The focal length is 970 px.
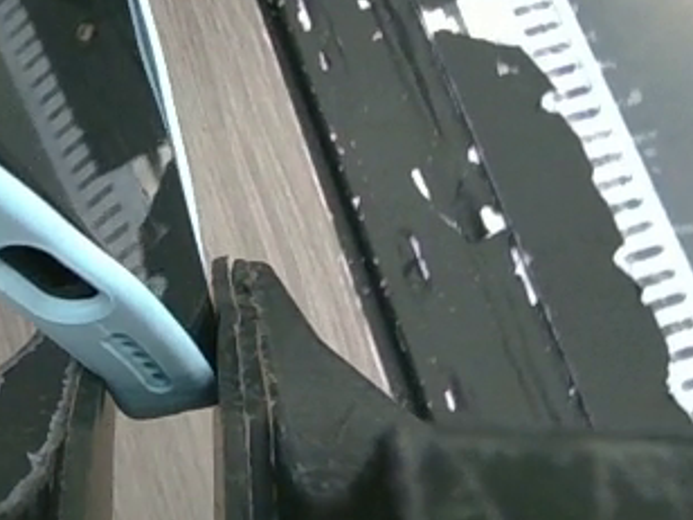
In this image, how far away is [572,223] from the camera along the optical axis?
0.435 m

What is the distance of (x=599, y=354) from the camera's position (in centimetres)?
42.4

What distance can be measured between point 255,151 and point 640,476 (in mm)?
397

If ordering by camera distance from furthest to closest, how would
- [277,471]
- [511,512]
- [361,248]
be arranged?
[361,248] → [277,471] → [511,512]

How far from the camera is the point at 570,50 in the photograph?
1.493ft

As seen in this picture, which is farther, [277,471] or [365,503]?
[277,471]

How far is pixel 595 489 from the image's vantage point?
0.119ft

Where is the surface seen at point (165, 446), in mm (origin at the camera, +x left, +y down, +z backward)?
(74, 75, -394)

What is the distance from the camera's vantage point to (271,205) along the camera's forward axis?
1.385ft

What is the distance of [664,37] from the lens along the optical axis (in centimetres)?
46.2

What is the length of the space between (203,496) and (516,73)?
22.8 cm

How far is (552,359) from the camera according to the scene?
0.423m

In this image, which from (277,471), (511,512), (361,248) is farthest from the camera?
(361,248)

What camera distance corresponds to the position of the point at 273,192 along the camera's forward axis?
1.390ft

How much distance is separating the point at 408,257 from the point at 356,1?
0.122 m

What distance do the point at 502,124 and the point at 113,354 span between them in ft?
1.180

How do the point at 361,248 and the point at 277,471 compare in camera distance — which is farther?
the point at 361,248

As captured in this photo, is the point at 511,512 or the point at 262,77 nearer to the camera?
the point at 511,512

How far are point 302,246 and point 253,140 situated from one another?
0.052m

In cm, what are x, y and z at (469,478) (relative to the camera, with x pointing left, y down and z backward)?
(-0.4, 0.8, -3.6)

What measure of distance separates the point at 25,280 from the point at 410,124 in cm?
35.7

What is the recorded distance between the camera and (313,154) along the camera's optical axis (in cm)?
44.0

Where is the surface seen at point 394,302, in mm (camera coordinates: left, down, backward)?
(-19, 17, -420)
